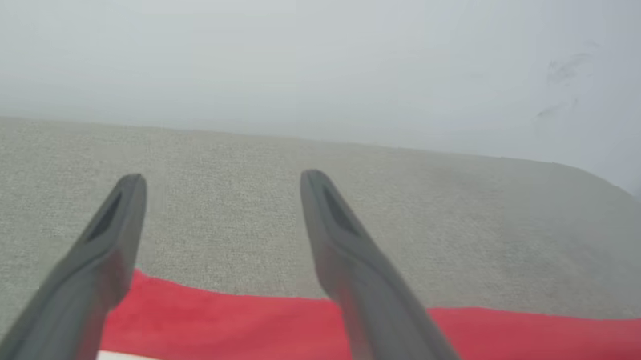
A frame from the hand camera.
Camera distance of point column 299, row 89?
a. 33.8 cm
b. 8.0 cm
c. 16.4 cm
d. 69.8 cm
d.
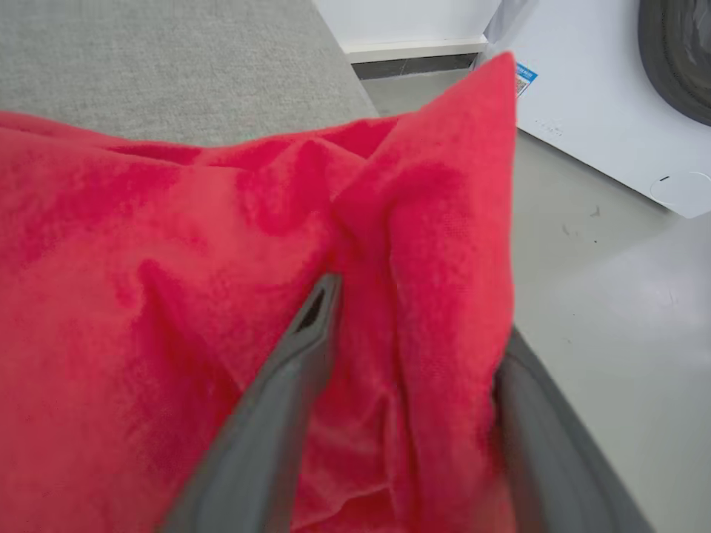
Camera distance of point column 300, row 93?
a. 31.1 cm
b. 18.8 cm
b.
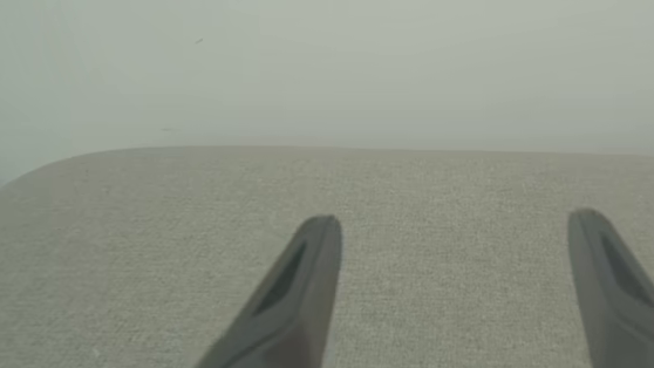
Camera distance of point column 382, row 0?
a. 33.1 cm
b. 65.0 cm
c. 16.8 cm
b.
